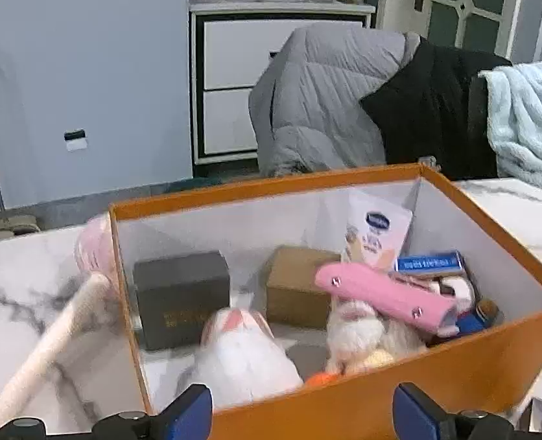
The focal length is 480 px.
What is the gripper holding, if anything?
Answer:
Nothing that can be seen
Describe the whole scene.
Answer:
An open bin with orange edges and a pale inside sits on a white marbled surface, holding a mix of items including a dark grey box, a brown box, a white tube and a long pink object. Behind it are a chair draped with grey and black clothing, a white set of drawers and a plain wall. A pale blue fluffy cloth is at the right.
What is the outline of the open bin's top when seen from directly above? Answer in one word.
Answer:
Rectangular
Who is nearer to the camera, the white tube at (377,234) or the pink wallet at (387,295)?
Answer:
the pink wallet
